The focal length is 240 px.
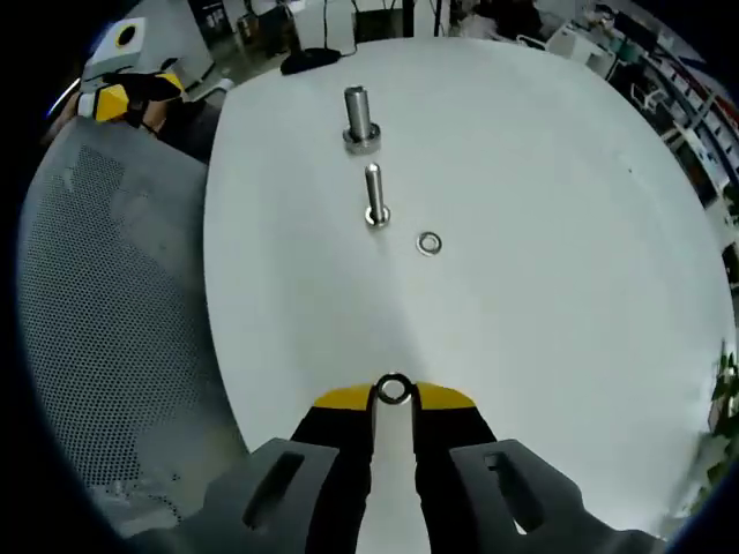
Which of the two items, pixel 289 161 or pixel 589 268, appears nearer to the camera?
pixel 589 268

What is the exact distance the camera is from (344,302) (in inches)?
6.83

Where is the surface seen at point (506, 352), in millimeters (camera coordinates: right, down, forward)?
(89, 54, 156)

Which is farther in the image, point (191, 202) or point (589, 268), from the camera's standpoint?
point (191, 202)

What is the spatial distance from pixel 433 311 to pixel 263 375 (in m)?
0.136

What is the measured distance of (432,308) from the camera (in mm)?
169

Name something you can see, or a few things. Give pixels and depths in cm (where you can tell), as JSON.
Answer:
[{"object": "white table", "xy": [520, 173], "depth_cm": 20.5}, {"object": "slimmer bolt", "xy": [375, 194], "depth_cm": 15.3}, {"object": "thick metal stud", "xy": [359, 115], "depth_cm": 17.7}, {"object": "small steel washer", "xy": [394, 389]}]

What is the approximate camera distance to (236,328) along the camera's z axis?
6.73 inches

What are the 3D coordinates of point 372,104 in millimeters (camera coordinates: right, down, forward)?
(-14, -213, 247)

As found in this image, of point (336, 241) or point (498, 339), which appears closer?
point (498, 339)

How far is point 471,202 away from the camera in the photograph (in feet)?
0.639

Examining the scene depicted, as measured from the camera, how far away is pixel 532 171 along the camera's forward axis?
0.206 metres

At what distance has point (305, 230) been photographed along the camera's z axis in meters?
0.193

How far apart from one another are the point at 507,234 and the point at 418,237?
76 millimetres

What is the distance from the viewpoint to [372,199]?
159 millimetres

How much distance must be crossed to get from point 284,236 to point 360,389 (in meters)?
0.147

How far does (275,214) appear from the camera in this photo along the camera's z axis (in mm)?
201

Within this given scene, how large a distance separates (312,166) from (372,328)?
164 millimetres
